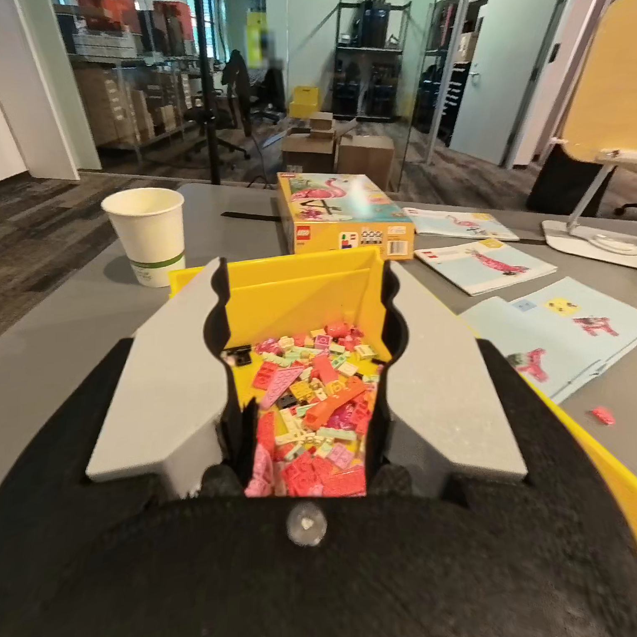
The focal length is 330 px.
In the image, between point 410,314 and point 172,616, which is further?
point 410,314

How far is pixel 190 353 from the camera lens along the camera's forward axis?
8.6 cm

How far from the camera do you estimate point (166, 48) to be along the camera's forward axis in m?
3.574

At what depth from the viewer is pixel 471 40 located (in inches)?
160.10

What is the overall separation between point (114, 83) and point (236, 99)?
3.609 feet

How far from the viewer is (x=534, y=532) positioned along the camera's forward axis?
0.185 ft

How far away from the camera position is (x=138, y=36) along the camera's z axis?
3.000 meters

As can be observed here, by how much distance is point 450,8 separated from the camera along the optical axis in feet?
11.579

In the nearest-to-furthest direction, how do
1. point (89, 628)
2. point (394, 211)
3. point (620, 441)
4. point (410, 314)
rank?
point (89, 628) → point (410, 314) → point (620, 441) → point (394, 211)

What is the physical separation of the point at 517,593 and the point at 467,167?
14.864ft

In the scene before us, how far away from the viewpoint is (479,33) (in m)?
3.831

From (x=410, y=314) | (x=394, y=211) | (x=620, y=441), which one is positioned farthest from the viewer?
(x=394, y=211)

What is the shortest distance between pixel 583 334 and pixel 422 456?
0.474 metres

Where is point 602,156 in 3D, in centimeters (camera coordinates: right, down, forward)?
(46.0, -26.9, 53.7)

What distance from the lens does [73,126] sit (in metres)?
2.733

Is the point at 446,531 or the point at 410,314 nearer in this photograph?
the point at 446,531

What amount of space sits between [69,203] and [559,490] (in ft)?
10.053

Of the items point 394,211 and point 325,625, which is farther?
point 394,211

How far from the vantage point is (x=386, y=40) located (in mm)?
4654

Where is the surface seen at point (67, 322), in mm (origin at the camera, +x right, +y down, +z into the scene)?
(-286, 1, 373)

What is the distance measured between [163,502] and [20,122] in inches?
145.30

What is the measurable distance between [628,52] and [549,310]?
1.385 ft

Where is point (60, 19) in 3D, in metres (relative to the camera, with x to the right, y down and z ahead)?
(-2.094, -2.444, 2.479)
